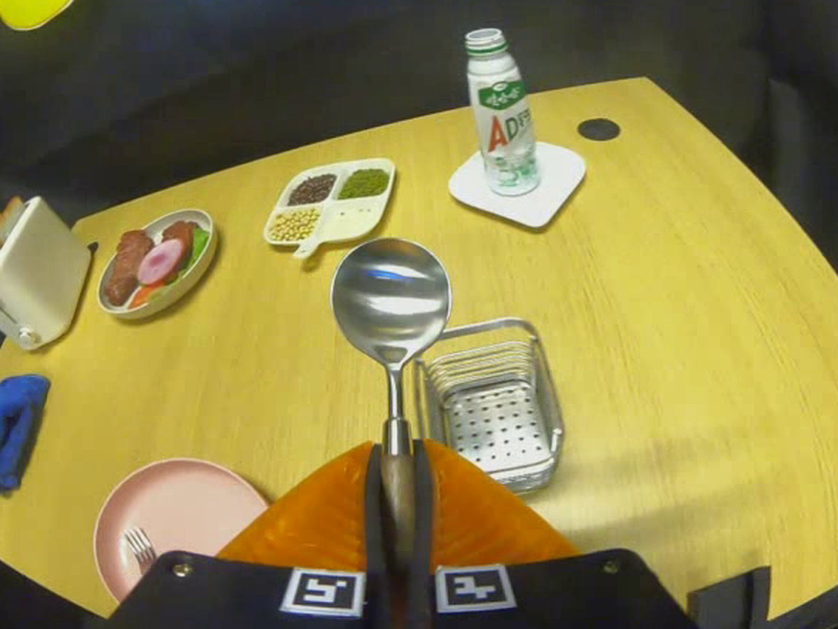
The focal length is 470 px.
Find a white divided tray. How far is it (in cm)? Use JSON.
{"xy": [329, 207], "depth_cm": 57.3}
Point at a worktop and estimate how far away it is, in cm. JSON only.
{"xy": [732, 330], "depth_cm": 30.0}
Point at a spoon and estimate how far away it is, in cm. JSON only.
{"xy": [391, 302], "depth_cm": 15.4}
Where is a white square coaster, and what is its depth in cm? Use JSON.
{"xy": [547, 194], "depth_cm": 47.2}
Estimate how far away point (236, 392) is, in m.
0.41
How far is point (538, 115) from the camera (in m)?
0.62
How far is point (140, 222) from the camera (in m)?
0.76
